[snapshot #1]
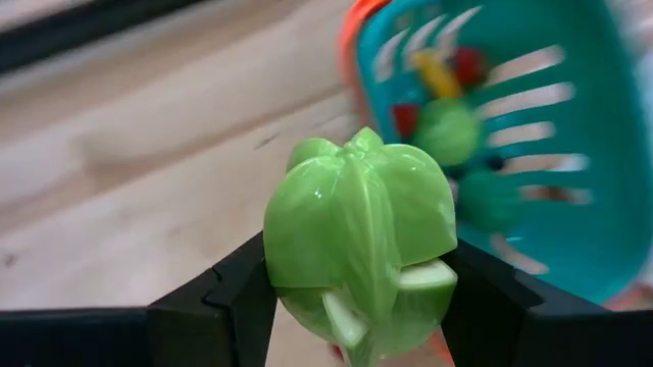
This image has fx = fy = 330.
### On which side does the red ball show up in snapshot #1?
right

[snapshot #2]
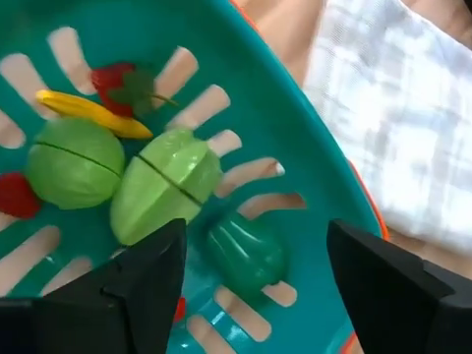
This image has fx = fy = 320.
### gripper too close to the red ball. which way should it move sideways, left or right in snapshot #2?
right

